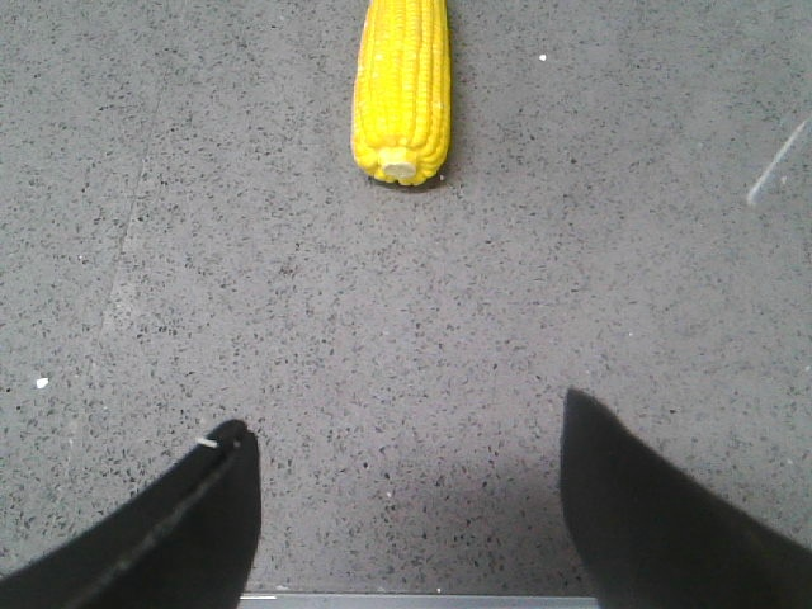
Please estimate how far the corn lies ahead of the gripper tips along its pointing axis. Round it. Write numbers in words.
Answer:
twenty-three centimetres
